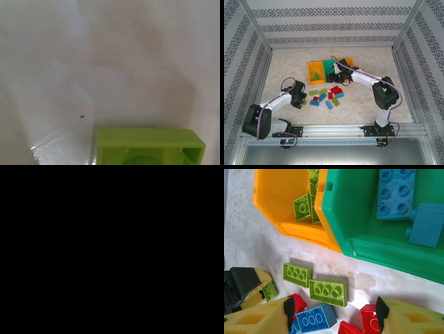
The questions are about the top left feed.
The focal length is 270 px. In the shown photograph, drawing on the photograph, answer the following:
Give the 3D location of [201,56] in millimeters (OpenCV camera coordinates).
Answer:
(28, -8, 80)

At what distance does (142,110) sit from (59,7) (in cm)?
3.8

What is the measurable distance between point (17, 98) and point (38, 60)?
0.013 meters

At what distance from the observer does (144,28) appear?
0.075 meters

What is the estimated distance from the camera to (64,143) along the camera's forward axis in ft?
0.271

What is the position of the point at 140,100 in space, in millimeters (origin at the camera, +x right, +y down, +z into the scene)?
(10, 6, 82)

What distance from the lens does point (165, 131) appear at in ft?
0.269

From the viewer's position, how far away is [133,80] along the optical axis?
0.260ft

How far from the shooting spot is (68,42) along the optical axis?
2.88 inches

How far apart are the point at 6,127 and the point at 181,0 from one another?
2.41 inches

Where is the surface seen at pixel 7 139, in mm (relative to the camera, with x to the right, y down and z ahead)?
(-30, 17, 79)

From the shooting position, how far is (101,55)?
7.6cm

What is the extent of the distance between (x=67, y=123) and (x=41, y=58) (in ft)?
0.068

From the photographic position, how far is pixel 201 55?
80 millimetres

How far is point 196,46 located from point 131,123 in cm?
3.1

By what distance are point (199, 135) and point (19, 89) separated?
6.0 cm

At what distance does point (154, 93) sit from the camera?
0.268 ft

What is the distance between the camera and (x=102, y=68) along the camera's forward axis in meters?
0.077
